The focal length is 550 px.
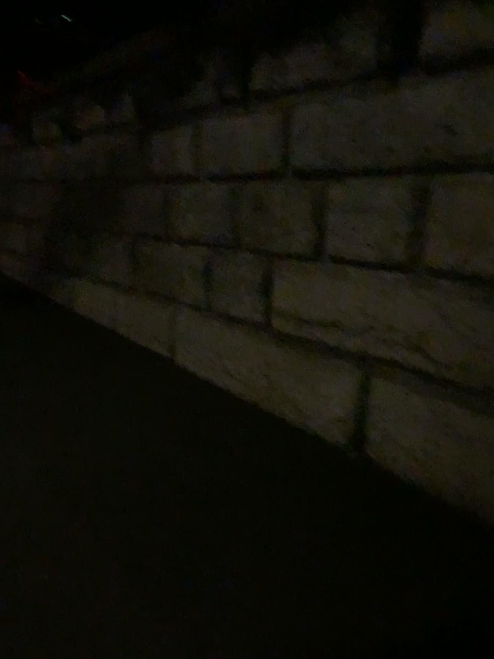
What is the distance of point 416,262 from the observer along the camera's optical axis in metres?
2.55

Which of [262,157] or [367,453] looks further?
[262,157]

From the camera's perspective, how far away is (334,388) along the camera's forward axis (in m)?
2.97

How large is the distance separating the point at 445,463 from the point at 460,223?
3.51ft

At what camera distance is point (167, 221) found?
160 inches

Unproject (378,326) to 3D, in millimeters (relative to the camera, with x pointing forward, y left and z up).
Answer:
(2705, -654, -23)

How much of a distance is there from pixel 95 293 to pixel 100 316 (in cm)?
21

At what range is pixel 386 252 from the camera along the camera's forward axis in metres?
2.63

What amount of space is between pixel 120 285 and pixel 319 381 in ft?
7.26

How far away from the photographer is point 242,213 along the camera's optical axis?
3.46m

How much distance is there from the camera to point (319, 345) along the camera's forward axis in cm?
302

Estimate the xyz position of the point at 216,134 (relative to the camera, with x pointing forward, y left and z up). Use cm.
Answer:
(355, 19, 122)

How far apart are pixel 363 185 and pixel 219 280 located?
1350 mm

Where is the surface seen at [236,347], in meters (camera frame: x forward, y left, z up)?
(3.57, 0.06, -0.16)

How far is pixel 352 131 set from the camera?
2.69 meters

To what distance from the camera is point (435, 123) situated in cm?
238

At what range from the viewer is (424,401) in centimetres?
257

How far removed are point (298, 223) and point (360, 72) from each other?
817mm

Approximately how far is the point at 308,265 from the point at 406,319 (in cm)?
67
